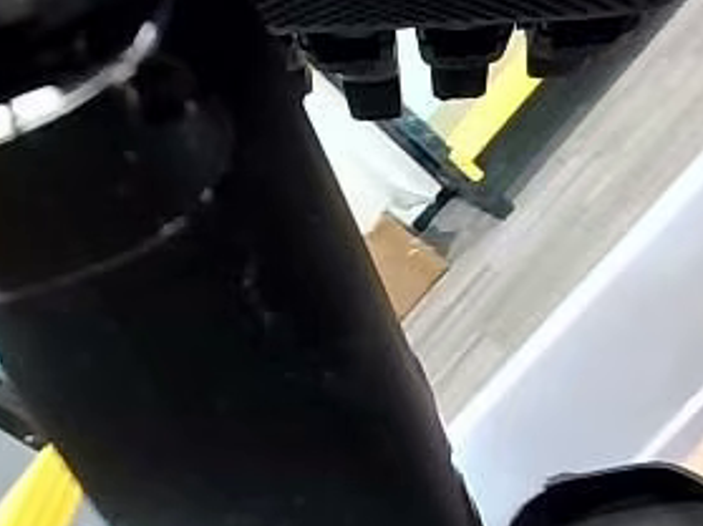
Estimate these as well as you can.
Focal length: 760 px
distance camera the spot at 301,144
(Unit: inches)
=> 2.6
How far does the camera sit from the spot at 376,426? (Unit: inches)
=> 2.7
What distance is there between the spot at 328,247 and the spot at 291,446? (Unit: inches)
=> 0.7
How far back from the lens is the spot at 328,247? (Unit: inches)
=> 2.6
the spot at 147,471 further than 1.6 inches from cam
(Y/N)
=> Y
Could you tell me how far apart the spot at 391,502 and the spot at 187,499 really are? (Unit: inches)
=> 0.7
